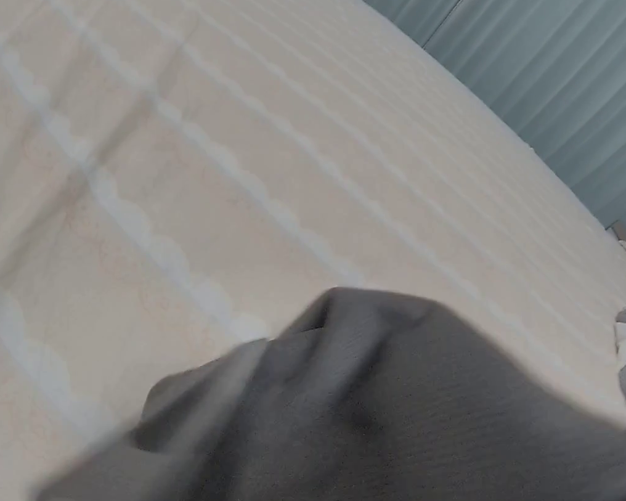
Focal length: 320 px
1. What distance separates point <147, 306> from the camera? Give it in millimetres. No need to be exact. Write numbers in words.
one hundred forty millimetres
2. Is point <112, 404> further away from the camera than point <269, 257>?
no
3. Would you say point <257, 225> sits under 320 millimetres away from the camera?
yes
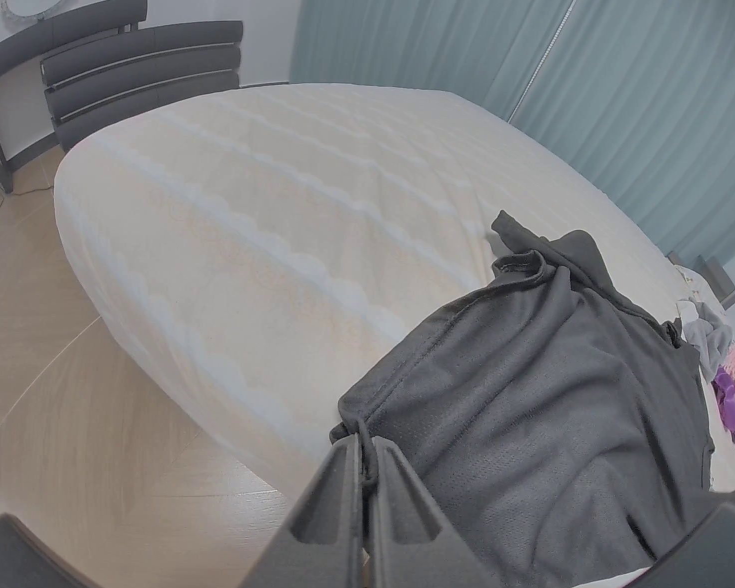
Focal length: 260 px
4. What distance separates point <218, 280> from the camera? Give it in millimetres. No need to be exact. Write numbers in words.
one hundred thirty-four millimetres
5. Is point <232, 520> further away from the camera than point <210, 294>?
yes
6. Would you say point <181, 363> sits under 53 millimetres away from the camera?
no
